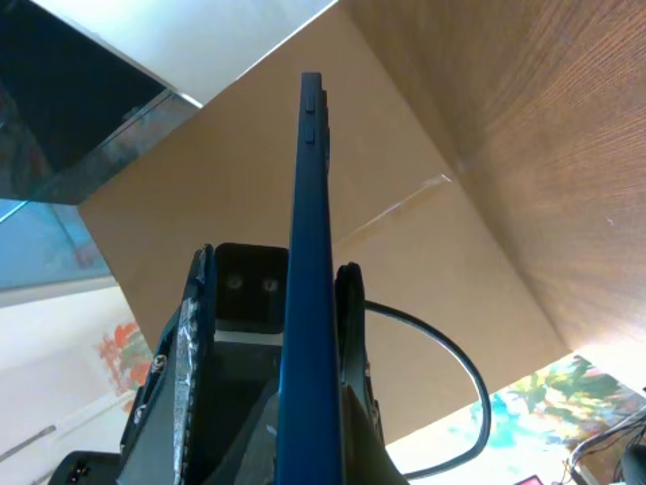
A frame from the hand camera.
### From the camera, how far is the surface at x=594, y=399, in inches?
About 88.4 inches.

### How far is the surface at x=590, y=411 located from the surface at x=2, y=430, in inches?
approx 118.3 inches

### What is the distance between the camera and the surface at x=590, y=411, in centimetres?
225.1 centimetres from the camera.

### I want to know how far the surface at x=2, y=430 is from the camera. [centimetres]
It's roughly 217.3 centimetres from the lens.

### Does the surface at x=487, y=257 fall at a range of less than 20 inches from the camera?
no

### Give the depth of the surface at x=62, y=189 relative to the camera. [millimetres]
1139 millimetres.

